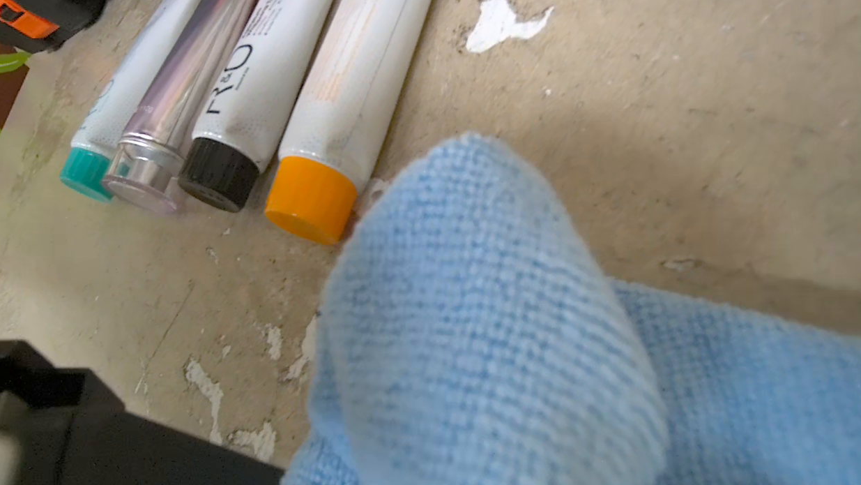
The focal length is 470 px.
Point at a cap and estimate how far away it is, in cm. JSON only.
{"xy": [310, 201], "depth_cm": 15.8}
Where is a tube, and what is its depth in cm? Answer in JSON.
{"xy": [240, 123], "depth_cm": 19.4}
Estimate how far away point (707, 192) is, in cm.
11.5
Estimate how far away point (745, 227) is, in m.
0.109
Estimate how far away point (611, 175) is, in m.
0.129
